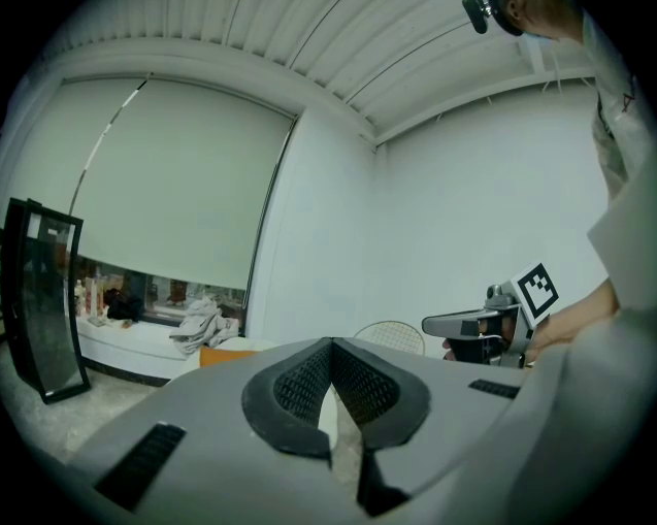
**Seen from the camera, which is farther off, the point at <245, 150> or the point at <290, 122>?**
point at <290, 122>

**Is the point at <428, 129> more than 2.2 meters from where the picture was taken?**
No.

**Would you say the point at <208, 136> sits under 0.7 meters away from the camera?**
No.

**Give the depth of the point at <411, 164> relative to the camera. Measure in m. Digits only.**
1.33

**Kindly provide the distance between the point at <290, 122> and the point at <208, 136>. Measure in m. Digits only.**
0.82

